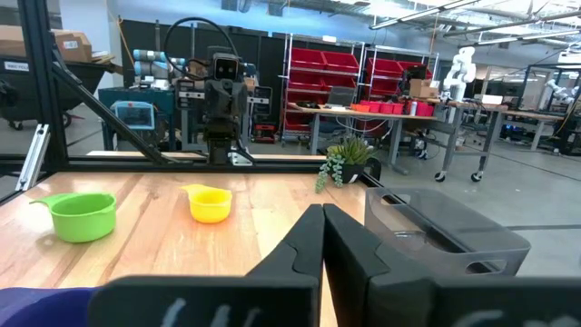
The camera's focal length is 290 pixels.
Is the yellow cup seen at x=211, y=199 narrow enough for the jaws at an opening of 2in? (yes/no)
Answer: No
Someone wants to drag the green cup seen at x=92, y=222 to the yellow cup seen at x=211, y=199. Do they drag it right or left in the picture?
Answer: Right
